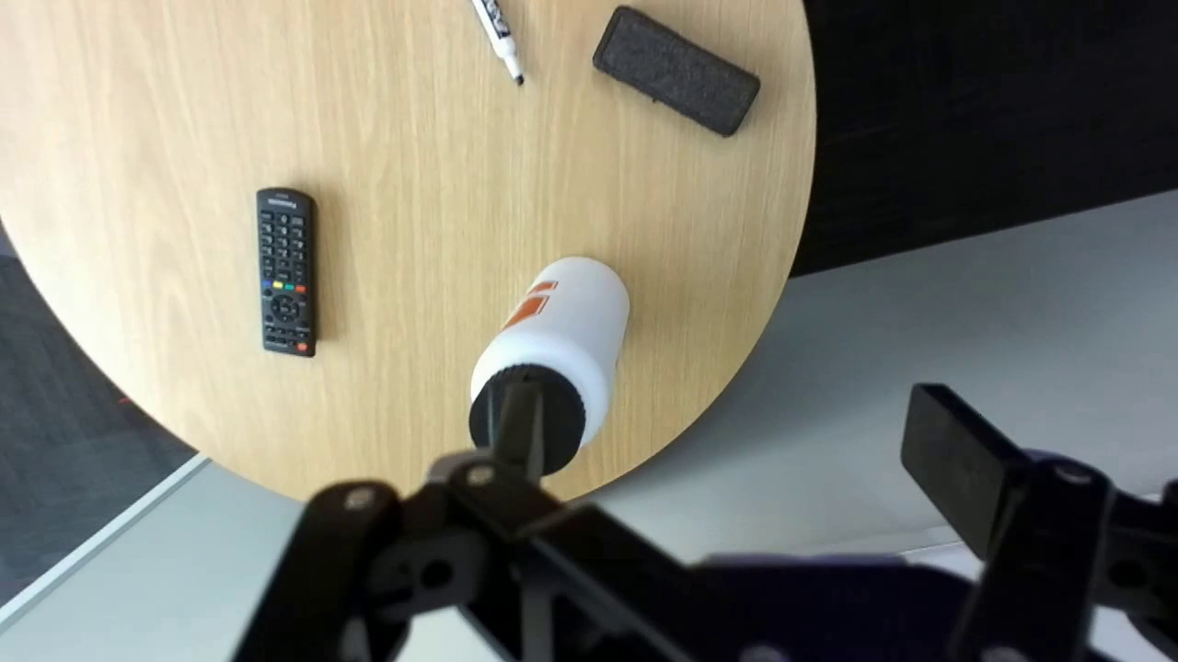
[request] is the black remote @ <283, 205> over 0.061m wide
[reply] Nope.
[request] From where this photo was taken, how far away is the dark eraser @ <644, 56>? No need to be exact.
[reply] The z-distance from the camera to the dark eraser @ <644, 56> is 52cm.
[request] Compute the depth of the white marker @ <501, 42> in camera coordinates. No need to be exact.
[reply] The z-distance from the camera to the white marker @ <501, 42> is 54cm.
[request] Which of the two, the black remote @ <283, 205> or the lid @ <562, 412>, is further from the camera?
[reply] Between the black remote @ <283, 205> and the lid @ <562, 412>, the object deeper in the scene is the black remote.
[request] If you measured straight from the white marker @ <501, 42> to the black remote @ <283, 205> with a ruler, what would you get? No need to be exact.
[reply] The actual distance between the white marker @ <501, 42> and the black remote @ <283, 205> is close to 24cm.
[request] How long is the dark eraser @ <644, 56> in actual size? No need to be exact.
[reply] Based on the photo, the length of the dark eraser @ <644, 56> is estimated at 12cm.
